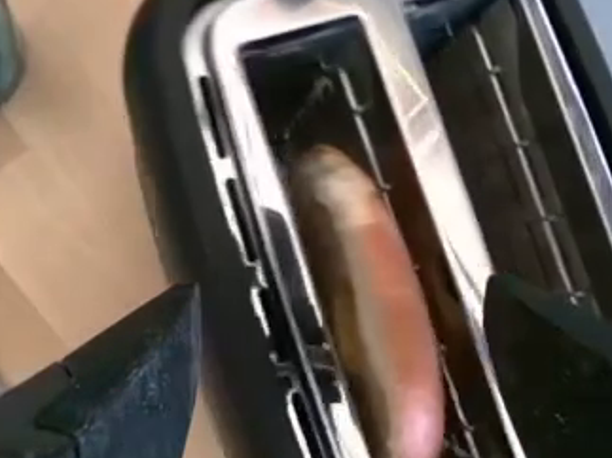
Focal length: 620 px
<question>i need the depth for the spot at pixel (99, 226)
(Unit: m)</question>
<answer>0.308m</answer>
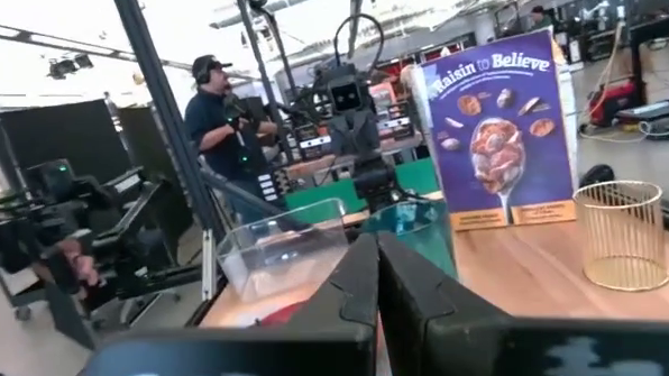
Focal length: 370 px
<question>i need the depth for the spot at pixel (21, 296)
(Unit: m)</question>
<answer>3.543m</answer>
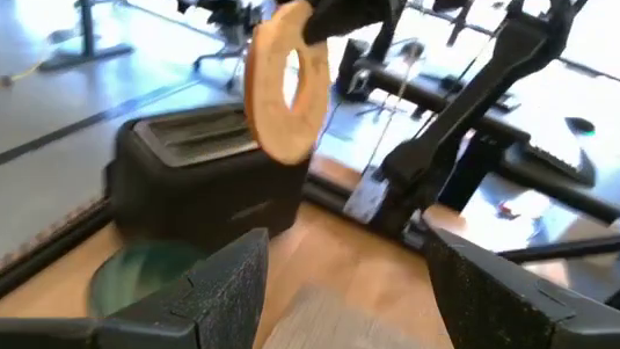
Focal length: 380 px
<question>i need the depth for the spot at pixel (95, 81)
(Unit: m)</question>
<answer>2.569m</answer>
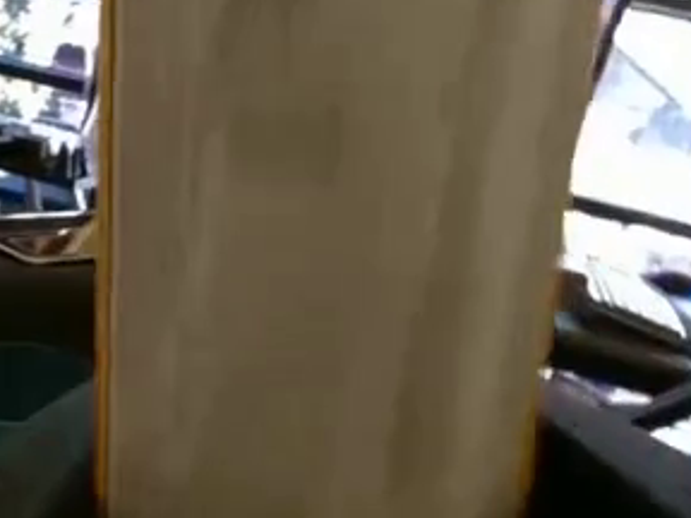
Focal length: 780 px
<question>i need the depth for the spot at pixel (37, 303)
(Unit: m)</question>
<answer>0.473m</answer>
